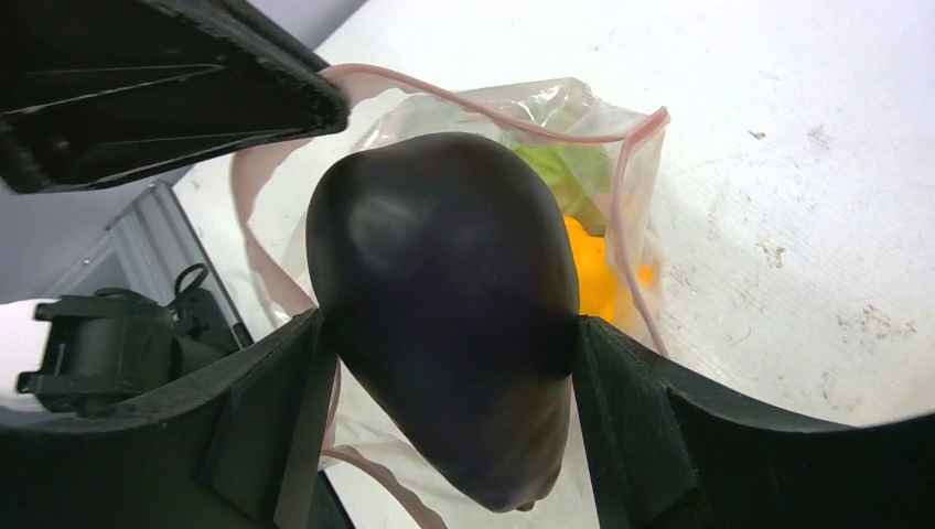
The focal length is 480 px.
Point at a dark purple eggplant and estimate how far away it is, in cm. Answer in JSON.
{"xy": [442, 265], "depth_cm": 11.3}
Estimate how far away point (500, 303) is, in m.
0.117
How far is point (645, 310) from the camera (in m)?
0.312
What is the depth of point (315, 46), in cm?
59.3
